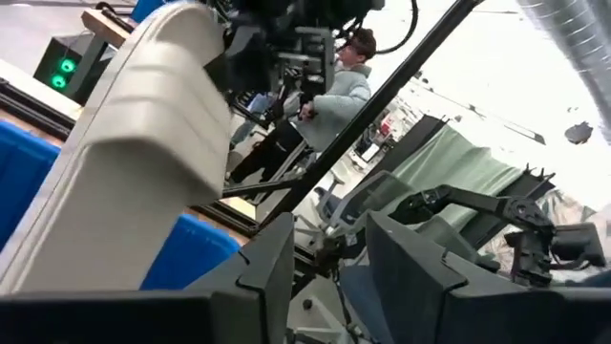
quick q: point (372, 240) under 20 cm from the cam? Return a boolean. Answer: True
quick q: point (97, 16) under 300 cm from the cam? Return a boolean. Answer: True
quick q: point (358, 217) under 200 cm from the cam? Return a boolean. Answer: False
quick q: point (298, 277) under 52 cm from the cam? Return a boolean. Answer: False
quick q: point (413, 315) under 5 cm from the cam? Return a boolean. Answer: False
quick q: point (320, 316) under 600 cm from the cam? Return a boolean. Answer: True
